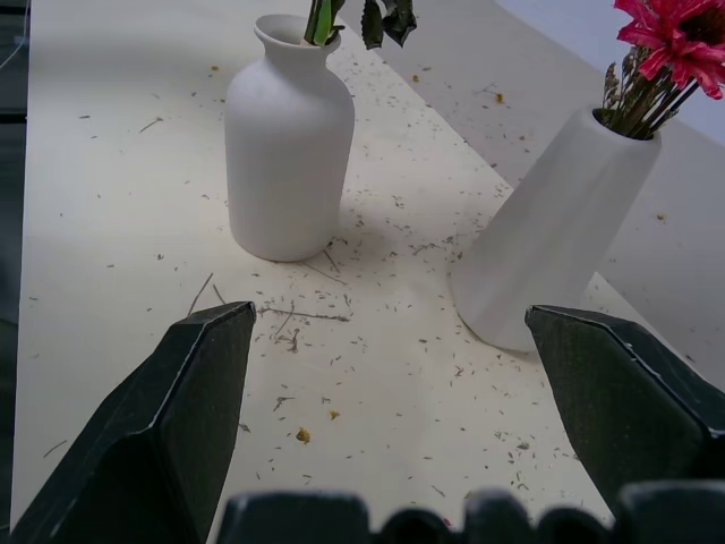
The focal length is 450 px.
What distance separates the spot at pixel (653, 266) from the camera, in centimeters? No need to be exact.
38 centimeters
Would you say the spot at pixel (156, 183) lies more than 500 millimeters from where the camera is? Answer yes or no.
no
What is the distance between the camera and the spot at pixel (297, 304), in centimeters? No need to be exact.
28 centimeters
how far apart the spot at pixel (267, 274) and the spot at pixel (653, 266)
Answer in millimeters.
327 millimeters
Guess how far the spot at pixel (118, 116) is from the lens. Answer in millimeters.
380 millimeters
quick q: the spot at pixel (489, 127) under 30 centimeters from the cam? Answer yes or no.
no
